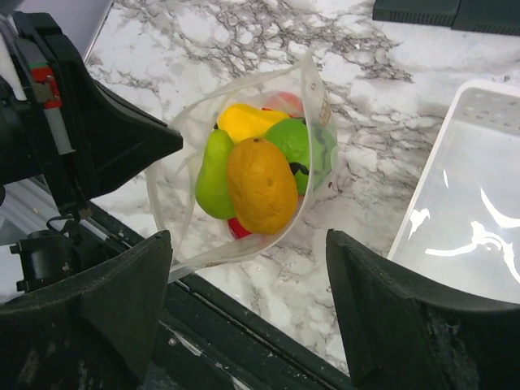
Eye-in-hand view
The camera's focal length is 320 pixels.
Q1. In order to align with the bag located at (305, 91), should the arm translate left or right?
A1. Right

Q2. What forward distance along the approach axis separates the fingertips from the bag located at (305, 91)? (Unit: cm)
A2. Approximately 12.9cm

